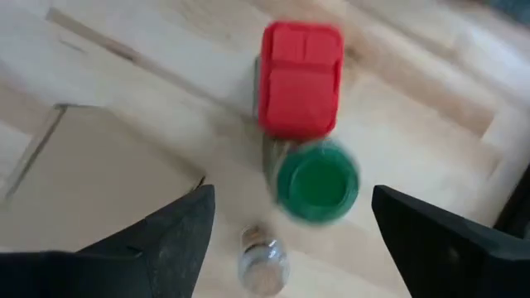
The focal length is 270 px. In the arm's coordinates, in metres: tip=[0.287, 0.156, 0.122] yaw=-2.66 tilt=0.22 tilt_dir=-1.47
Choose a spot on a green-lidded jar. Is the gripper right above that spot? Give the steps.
Green-lidded jar: at (315, 184)
Spot straight below the gripper: (287, 179)
Offset right in the picture ≈ 0.014 m
Offset up in the picture ≈ -0.003 m
Picture right, in the arm's axes = (cos(yaw), sin(yaw)) = (cos(-2.66), sin(-2.66)) = (-0.886, -0.463)
Picture up, in the arm's axes = (-sin(yaw), cos(yaw)) = (0.463, -0.886)
Move = offset right × picture right + offset up × picture up = 0.014 × (-0.886, -0.463) + (-0.003) × (0.463, -0.886) = (-0.014, -0.004) m
Target = tip + move = (0.287, 0.156) + (-0.014, -0.004) = (0.273, 0.152) m
Distance to move = √((-0.014)² + (-0.004)²) = 0.015 m
Lined up (within 0.02 m)? 0.015 < 0.02, so yes
